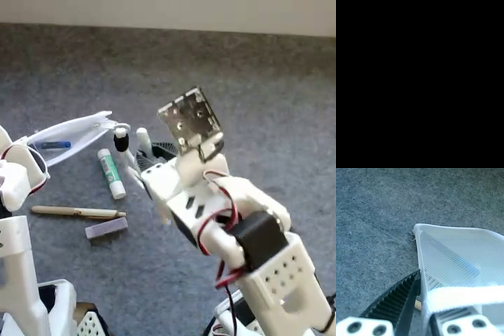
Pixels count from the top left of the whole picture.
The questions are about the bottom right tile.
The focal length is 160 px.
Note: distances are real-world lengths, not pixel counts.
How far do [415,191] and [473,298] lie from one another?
9.95 inches

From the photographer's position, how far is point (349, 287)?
9.69 inches

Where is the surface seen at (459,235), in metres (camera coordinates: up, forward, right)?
(0.028, 0.256, 0.065)

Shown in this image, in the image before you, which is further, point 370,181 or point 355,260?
point 370,181

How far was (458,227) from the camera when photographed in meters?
0.289

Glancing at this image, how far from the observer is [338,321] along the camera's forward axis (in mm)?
232

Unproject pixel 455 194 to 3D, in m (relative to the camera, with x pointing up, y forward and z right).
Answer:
(0.113, 0.307, 0.068)

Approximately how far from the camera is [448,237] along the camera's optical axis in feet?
0.838

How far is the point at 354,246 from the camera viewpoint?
0.864 ft

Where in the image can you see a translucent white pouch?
[471,259]

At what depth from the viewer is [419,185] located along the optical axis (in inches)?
11.97

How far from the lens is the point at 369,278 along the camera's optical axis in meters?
0.252

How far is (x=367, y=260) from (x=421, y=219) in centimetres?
11.7

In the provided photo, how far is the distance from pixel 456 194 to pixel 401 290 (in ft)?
0.828

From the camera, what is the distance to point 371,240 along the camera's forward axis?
0.268 meters

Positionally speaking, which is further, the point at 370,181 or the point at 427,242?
the point at 370,181

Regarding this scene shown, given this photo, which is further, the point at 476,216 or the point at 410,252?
the point at 476,216

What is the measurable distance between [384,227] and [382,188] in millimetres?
77
